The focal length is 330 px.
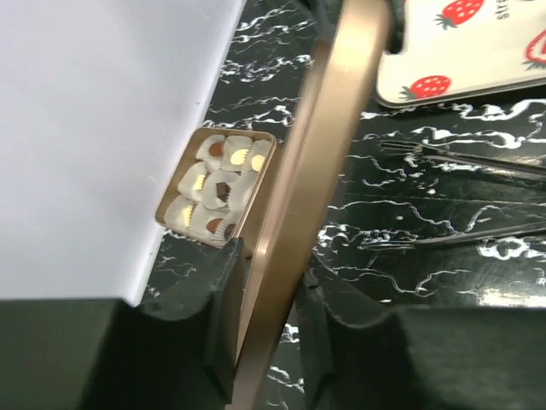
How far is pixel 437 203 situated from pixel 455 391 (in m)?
0.408

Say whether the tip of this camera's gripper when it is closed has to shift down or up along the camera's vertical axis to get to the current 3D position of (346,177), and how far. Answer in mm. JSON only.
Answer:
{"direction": "up", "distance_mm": 63}

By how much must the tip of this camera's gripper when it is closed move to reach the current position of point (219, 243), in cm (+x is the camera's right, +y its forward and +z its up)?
(-8.1, 35.6, -3.4)

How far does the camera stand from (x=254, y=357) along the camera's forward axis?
115mm

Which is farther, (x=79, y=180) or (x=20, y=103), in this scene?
(x=79, y=180)

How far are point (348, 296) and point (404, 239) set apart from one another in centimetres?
34.4

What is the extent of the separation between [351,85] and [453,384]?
7.7 cm

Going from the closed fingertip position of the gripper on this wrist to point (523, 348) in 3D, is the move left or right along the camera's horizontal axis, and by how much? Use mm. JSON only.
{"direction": "right", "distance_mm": 26}

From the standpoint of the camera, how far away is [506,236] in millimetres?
349

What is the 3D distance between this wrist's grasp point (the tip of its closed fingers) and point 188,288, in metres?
0.063

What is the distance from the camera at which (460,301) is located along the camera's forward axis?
34.8 centimetres

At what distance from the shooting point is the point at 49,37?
0.469 metres

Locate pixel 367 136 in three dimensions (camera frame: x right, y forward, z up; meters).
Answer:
(0.133, 0.477, 0.103)

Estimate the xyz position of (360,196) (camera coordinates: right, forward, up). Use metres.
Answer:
(0.116, 0.448, 0.016)

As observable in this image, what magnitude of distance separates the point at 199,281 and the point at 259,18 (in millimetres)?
759

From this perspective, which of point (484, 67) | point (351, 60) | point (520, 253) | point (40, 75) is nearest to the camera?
point (351, 60)

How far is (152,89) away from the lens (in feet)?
2.009

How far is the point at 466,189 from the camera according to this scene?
1.264 ft

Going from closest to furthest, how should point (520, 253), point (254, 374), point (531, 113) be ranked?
point (254, 374)
point (520, 253)
point (531, 113)

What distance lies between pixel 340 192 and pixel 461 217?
0.154 meters

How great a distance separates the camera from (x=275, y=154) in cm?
49.3

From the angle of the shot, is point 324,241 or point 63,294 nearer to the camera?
point 324,241

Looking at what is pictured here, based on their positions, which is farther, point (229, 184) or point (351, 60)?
point (229, 184)

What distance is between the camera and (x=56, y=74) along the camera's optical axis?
1.571 feet

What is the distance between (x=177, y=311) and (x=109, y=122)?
56.6 cm

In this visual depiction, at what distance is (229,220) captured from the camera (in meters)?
0.518

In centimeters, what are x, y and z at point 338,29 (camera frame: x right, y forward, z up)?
(1.7, 8.9, 4.8)
